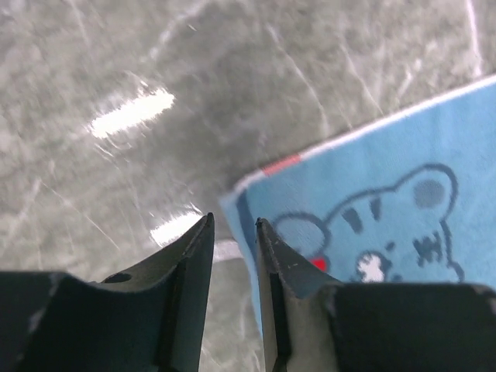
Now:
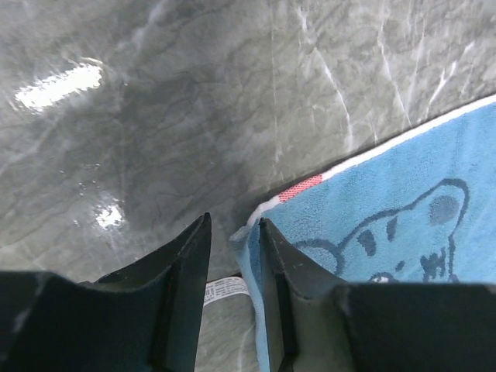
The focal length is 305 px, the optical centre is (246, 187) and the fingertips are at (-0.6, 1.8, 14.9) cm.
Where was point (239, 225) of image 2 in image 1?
[229, 191]
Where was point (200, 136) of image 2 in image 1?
[199, 122]
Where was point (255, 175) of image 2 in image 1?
[243, 153]
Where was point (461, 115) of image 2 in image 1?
[434, 106]
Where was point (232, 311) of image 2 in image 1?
[232, 273]
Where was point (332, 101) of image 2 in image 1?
[305, 95]
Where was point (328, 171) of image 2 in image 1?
[307, 152]
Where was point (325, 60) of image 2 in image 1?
[295, 63]
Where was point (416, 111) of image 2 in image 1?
[387, 102]
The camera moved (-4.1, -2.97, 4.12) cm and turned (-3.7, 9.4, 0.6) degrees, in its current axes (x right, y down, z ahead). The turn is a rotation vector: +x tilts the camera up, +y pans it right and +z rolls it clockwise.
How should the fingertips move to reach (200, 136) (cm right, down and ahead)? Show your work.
Match in image 1: (199, 122)
Lens distortion: small
Without the rotation = (199, 122) rotated by (3.7, -9.4, -0.6) degrees = (144, 99)
Disparity in x = 144 - 200 = -56 px
Pixels from centre = 144 - 246 = -102 px
Depth = (focal length × move right - pixels from centre × move ahead) / disparity = (305 × (-4.1) - (-102) × 4.12) / (-56) = (-1250.5 - (-420.24)) / (-56) = -830.26 / (-56) = 14.8 cm
Right of the camera = (x - centre x) × depth / focal length = (200 - 246) × 14.8 / 305 = -2.2 cm
Down from the camera = (y - centre y) × depth / focal length = (136 - 187) × 14.8 / 305 = -2.5 cm
From the fingertips = (right, down, depth) - fingertips = (-2.2, -2.5, 14.8) - (-0.6, 1.8, 14.9) = (-1.6, -4.3, -0.1) cm
Would the fingertips close on that exact spot? no
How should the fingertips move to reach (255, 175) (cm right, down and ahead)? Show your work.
Match in image 1: (243, 153)
Lens distortion: small
Without the rotation = (243, 153) rotated by (3.7, -9.4, -0.6) degrees = (192, 132)
Disparity in x = 192 - 255 = -63 px
Pixels from centre = 192 - 246 = -54 px
Depth = (focal length × move right - pixels from centre × move ahead) / disparity = (305 × (-4.1) - (-54) × 4.12) / (-63) = (-1250.5 - (-222.48)) / (-63) = -1028.02 / (-63) = 16.3 cm
Right of the camera = (x - centre x) × depth / focal length = (255 - 246) × 16.3 / 305 = 0.5 cm
Down from the camera = (y - centre y) × depth / focal length = (175 - 187) × 16.3 / 305 = -0.6 cm
From the fingertips = (right, down, depth) - fingertips = (0.5, -0.6, 16.3) - (-0.6, 1.8, 14.9) = (1.1, -2.4, 1.4) cm
Would the fingertips close on that exact spot? no
